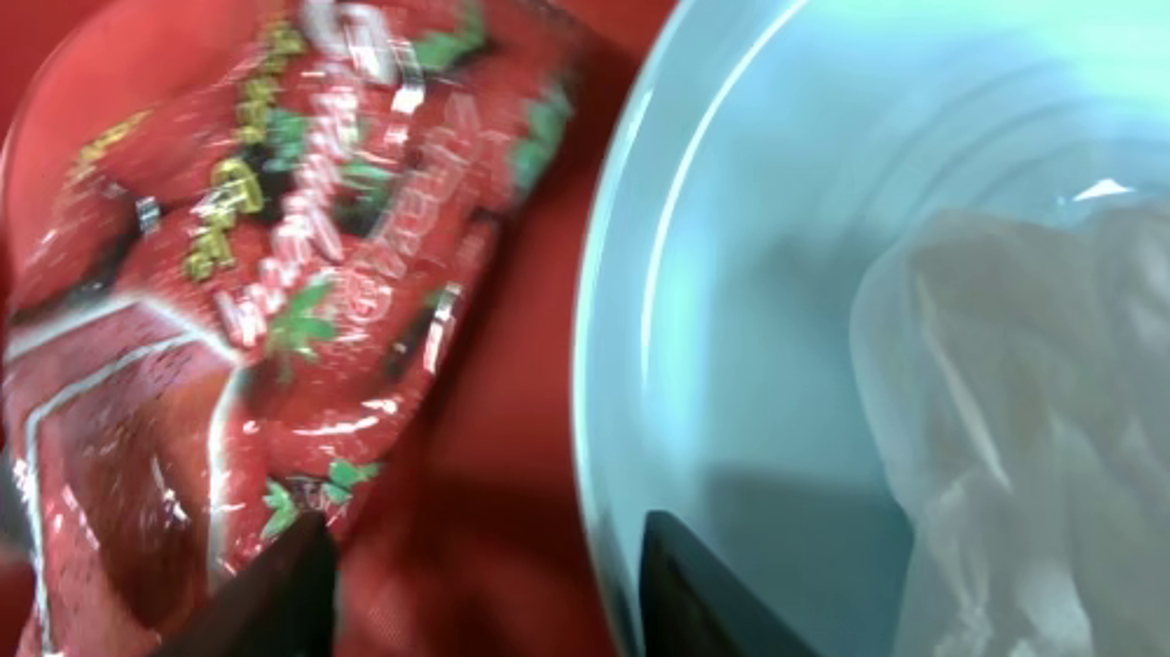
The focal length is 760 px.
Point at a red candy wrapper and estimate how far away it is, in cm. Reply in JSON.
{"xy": [244, 284], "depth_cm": 10.0}
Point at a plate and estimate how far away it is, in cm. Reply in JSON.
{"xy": [951, 38], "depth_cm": 11.7}
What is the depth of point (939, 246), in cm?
11.6
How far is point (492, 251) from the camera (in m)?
0.12
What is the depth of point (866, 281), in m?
0.12
